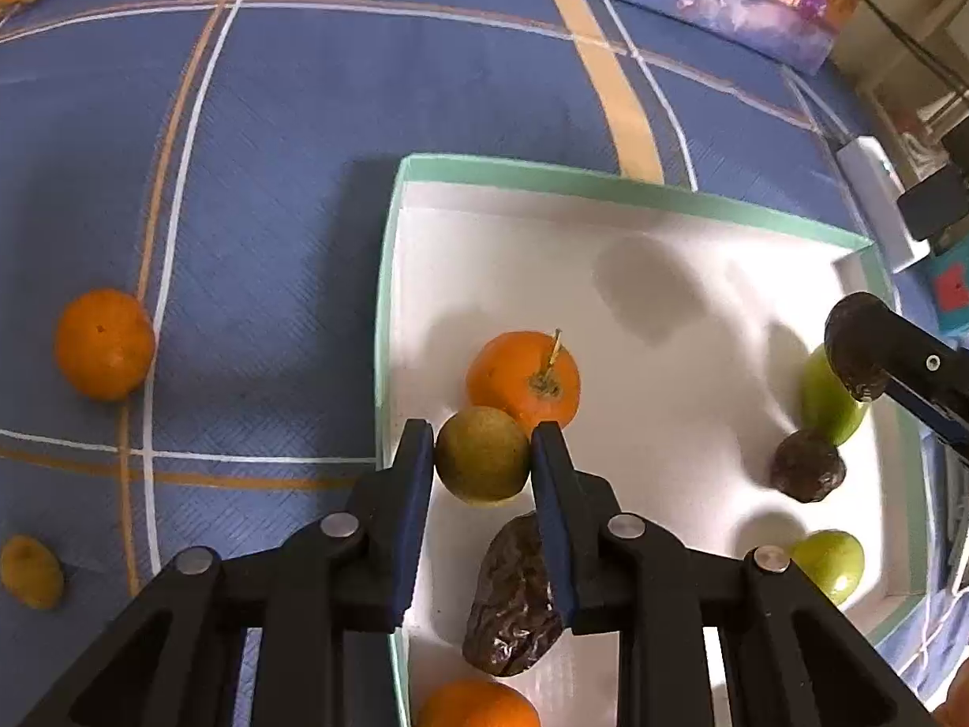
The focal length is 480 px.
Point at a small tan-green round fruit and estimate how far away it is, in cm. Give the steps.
Location: (483, 446)
Edge pixels: (482, 406), (482, 504)
Size in pixels = 504 − 406 = 98 px
Physical size ≈ 2.4 cm
Distance from the camera = focal length × physical size ÷ size in pixels = 480 × 2.4 ÷ 98 = 11.8 cm
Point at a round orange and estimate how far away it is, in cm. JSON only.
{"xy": [106, 342], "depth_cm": 11.4}
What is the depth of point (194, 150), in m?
0.166
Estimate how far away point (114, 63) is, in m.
0.170
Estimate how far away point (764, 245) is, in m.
0.225
